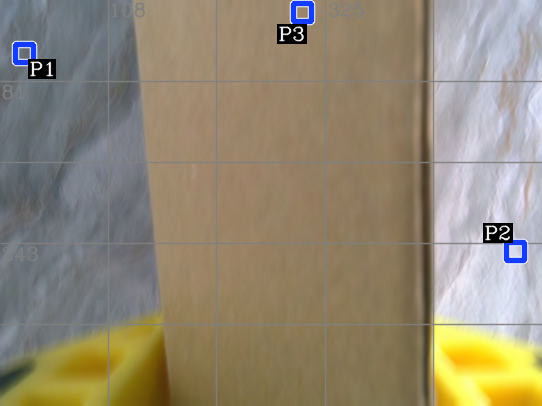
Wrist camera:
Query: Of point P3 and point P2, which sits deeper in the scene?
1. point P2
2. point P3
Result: 1
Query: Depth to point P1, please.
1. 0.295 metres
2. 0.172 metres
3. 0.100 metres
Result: 1
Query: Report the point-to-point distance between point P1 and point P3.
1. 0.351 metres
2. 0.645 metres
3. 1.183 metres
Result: 1
